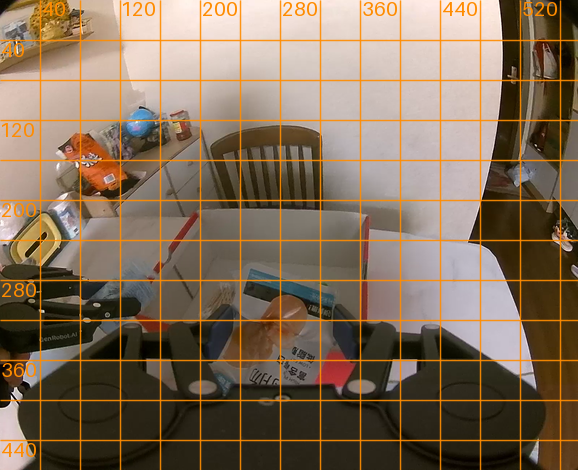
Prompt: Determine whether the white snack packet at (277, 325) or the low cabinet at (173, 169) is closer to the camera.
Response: white snack packet

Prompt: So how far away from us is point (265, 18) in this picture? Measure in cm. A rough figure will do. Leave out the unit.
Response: 73

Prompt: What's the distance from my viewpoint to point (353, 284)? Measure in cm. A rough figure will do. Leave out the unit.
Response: 42

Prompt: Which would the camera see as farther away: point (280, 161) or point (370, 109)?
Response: point (280, 161)

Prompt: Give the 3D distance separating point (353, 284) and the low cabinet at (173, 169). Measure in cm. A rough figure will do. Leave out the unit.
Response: 87

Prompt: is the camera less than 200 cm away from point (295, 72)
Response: yep

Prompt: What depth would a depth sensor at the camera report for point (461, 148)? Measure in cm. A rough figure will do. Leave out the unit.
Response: 87

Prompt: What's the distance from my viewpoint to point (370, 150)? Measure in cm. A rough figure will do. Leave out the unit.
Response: 101

